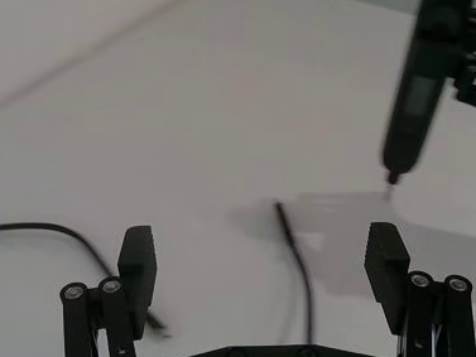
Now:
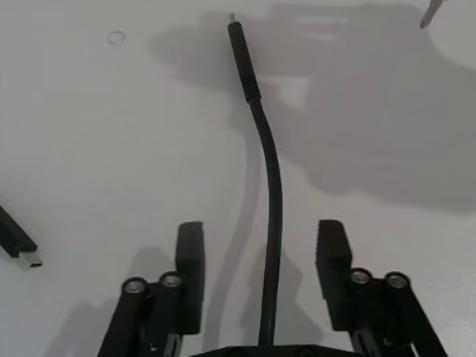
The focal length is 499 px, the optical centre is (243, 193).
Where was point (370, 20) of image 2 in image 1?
[357, 200]
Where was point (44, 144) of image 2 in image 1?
[171, 272]
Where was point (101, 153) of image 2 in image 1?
[204, 276]
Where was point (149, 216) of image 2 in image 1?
[234, 310]
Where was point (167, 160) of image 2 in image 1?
[243, 280]
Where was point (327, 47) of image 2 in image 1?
[332, 215]
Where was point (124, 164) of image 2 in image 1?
[218, 282]
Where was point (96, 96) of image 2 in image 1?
[199, 245]
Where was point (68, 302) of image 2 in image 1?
out of view
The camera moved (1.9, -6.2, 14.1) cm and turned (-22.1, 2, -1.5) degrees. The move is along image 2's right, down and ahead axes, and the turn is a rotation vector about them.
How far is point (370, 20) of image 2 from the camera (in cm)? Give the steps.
In image 1: (357, 200)
Lens distortion: small
Without the rotation = (357, 200) rotated by (22.1, -2, 1.5) degrees = (348, 2)
Parallax in x = 348 - 370 = -22 px
Pixels from centre = 348 - 243 = 105 px
Depth = (focal length · move right - pixels from centre · move ahead) / parallax = (499 · 1.9 - 105 · 14.1) / (-22) = (948.1 - 1480.5) / (-22) = -532.4 / (-22) = 24.2 cm
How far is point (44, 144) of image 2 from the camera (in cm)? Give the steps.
In image 1: (171, 272)
Lens distortion: small
Without the rotation = (171, 272) rotated by (22.1, -2, 1.5) degrees = (152, 75)
Parallax in x = 152 - 44 = 108 px
Pixels from centre = 152 - 243 = -91 px
Depth = (focal length · move right - pixels from centre · move ahead) / parallax = (499 · 1.9 - (-91) · 14.1) / 108 = (948.1 - (-1283.1)) / 108 = 2231.2 / 108 = 20.7 cm
